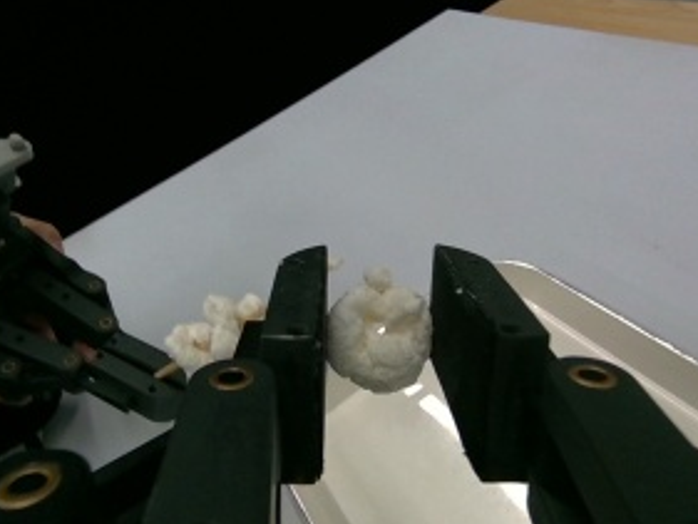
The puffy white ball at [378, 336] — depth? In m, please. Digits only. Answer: 0.085
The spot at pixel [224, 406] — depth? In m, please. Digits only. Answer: 0.064
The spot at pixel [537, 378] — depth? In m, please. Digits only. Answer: 0.072
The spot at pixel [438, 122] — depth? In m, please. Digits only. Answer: 0.424
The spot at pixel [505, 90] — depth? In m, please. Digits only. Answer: 0.424
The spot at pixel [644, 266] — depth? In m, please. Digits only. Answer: 0.260
